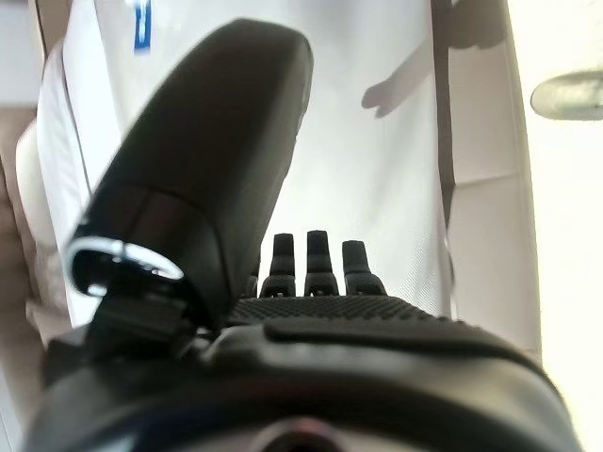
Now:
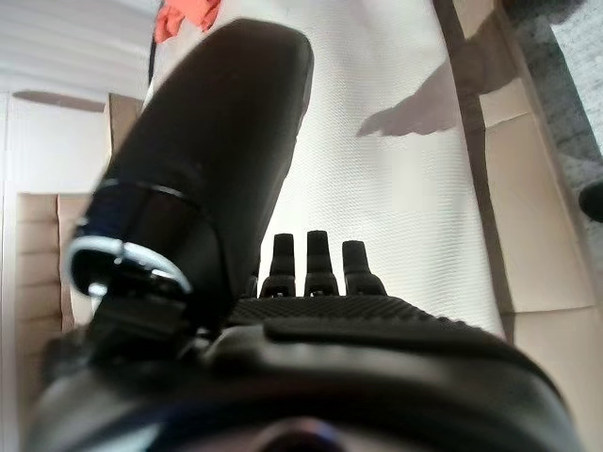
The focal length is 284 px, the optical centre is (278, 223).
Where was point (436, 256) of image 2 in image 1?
[386, 128]
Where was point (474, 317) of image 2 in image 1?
[412, 184]
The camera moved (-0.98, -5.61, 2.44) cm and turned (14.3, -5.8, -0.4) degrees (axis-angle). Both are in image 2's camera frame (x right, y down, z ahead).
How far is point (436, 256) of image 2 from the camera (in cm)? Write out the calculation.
Match in image 1: (386, 128)
Lens distortion: small
With the camera's turn undone = (386, 128) rotated by (-14.3, 5.8, 0.4) degrees = (414, 201)
Shift in y = 201 - 256 = -55 px
Pixels from centre = 201 - 223 = -22 px
Depth = (focal length × move down - pixels from centre × move ahead) / shift = (284 × (-5.61) - (-22) × 2.44) / (-55) = (-1593.24 - (-53.68)) / (-55) = -1539.56 / (-55) = 28.0 cm
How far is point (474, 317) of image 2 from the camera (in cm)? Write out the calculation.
Match in image 1: (412, 184)
Lens distortion: small
With the camera's turn undone = (412, 184) rotated by (-14.3, 5.8, 0.4) degrees = (449, 256)
Shift in y = 256 - 317 = -61 px
Pixels from centre = 256 - 223 = 33 px
Depth = (focal length × move down - pixels from centre × move ahead) / shift = (284 × (-5.61) - 33 × 2.44) / (-61) = (-1593.24 - 80.52) / (-61) = -1673.76 / (-61) = 27.4 cm
